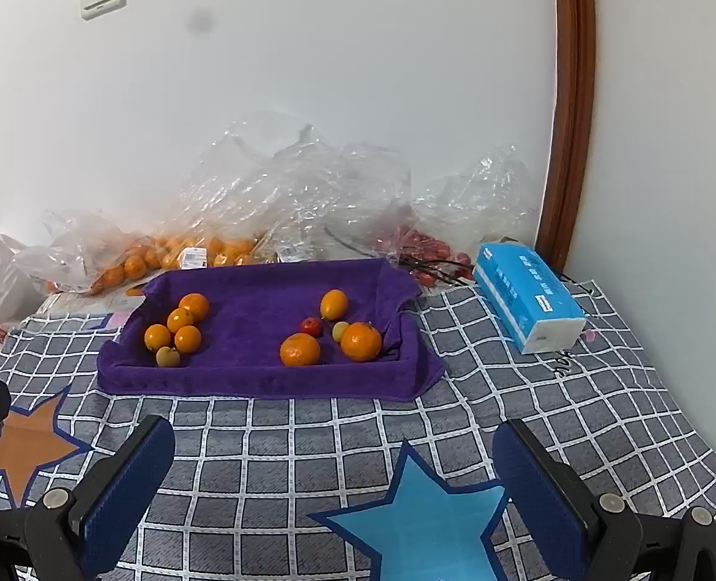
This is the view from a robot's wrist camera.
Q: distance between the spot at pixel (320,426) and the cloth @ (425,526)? Around 5.4 in
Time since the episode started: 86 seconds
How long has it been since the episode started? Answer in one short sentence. It has been 86 seconds since the episode started.
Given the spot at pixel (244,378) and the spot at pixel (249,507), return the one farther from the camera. The spot at pixel (244,378)
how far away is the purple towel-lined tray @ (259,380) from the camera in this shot Around 14.0 in
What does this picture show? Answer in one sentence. A purple cloth-lined tray holding oranges and other small fruits sits on a checked tablecloth, with plastic bags of fruit behind it and a blue and white package to the right.
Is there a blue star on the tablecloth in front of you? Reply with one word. Yes
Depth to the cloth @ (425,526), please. Around 9.8 in
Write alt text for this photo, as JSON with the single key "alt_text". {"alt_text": "Fruit in a purple cloth-lined tray on a grey and white checked tablecloth, with clear plastic bags behind it and two dark gripper fingers in the foreground."}
